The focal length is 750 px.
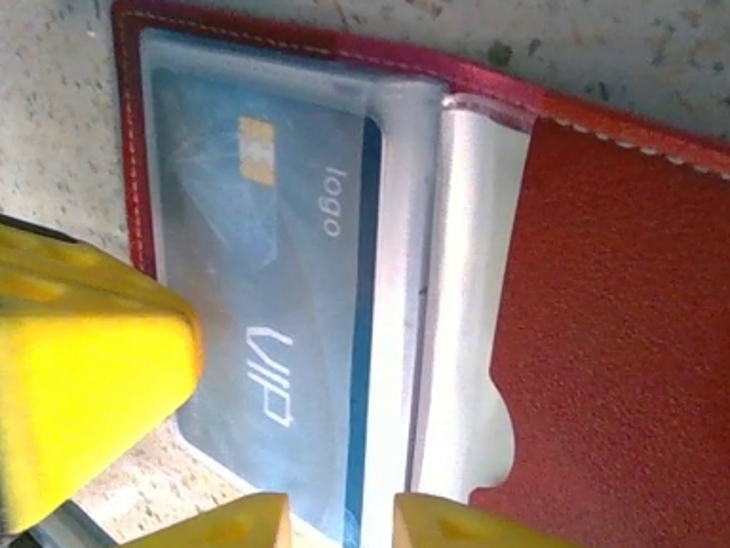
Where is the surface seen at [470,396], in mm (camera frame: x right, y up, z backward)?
(17, -19, -119)

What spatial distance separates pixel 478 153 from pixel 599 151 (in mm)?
18

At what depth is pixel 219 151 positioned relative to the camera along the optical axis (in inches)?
5.14

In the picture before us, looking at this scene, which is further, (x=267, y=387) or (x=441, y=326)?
(x=267, y=387)

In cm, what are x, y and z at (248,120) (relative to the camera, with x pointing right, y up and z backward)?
(-2.0, 2.6, -12.4)

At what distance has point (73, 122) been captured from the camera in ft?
0.617

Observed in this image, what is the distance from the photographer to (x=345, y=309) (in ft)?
0.404

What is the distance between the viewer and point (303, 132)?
0.116 meters

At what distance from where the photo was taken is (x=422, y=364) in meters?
0.123

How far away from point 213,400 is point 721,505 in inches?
3.95

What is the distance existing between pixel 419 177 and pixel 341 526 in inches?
2.92

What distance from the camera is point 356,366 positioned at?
12.6cm

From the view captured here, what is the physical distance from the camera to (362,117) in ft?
0.355

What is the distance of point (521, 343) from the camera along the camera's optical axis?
10.8 cm

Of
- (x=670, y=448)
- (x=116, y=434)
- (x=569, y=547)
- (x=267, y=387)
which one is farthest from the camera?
(x=267, y=387)

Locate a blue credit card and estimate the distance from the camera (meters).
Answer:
(270, 284), 0.133 meters

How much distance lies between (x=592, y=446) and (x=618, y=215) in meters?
0.034

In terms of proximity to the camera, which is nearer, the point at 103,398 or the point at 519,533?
the point at 519,533
